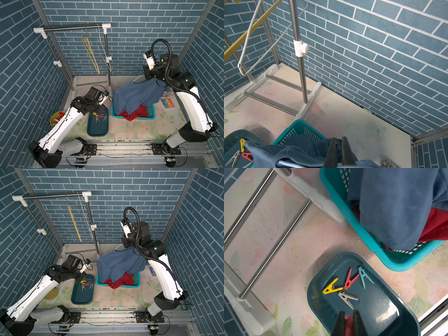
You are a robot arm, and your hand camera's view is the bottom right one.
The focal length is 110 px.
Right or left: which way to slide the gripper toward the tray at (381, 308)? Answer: Right.
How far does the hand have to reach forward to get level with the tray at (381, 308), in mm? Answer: 126 millimeters.
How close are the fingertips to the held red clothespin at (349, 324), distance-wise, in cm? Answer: 1.3 centimeters.
